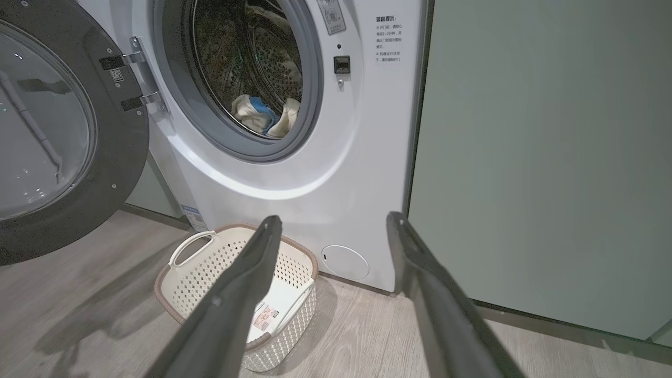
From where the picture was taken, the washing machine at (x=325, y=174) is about 44.5 cm away.
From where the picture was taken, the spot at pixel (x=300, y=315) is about 44.4 cm away.
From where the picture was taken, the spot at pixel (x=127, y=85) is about 44.2 cm away.
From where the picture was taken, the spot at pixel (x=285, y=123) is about 52.0 cm away.
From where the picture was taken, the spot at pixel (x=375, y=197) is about 41.9 cm away.
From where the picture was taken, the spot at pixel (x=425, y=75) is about 30.1 cm away.
